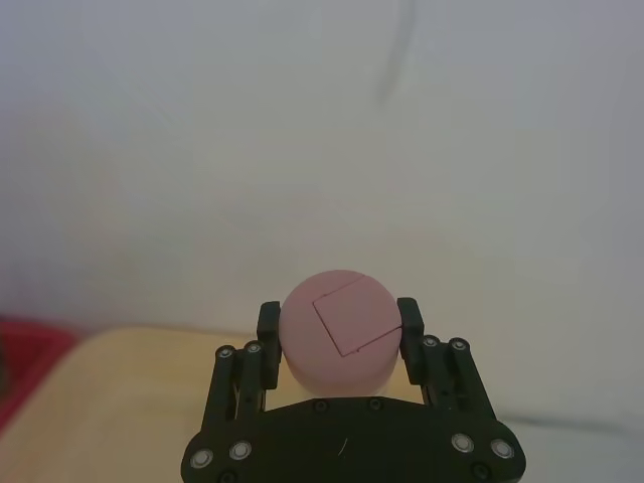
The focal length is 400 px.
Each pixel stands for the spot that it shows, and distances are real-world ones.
What is the distance between the point at (456, 466) and the point at (178, 173), measured point to point? About 266 mm
Compare the depth of the point at (365, 265) and the point at (627, 122). Which is farther? The point at (365, 265)
As seen in the photo, which lies farther from the camera: the point at (178, 173) or the point at (307, 74)? The point at (178, 173)
